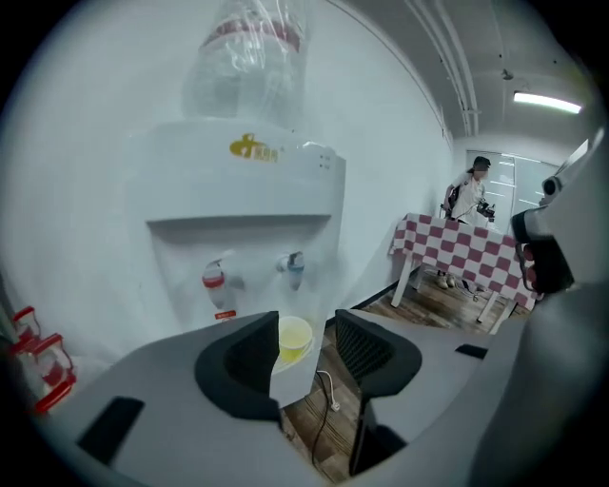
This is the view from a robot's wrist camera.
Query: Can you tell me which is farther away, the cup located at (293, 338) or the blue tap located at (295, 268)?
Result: cup
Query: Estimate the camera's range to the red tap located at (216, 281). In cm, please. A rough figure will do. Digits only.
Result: 14
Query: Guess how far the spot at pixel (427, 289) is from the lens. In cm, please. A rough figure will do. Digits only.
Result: 119
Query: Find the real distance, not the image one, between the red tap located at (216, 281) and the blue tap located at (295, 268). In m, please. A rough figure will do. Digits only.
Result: 0.10
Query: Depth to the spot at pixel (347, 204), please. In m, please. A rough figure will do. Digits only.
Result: 0.61
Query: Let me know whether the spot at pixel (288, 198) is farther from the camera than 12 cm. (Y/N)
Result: Y
